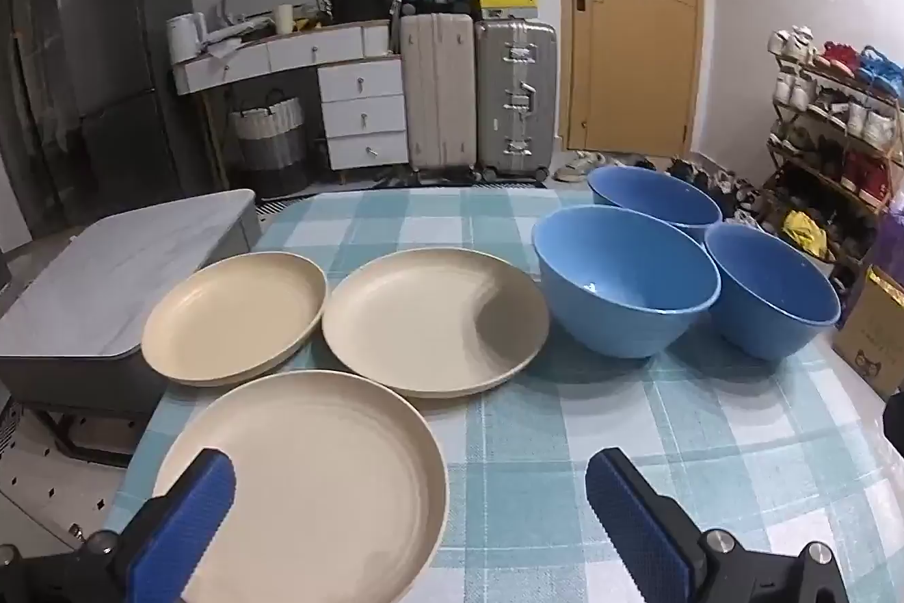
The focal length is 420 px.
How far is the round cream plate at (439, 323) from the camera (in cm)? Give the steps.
Real span: about 19.5 cm
Opposite edges: (323, 322), (548, 322)
Apparent span = 548 - 323 = 225 px
Distance = focal length * real span / apparent span = 420 * 19.5 / 225 = 36.4 cm
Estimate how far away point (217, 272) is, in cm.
44.4
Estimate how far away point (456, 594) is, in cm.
20.7
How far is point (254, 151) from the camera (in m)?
1.682
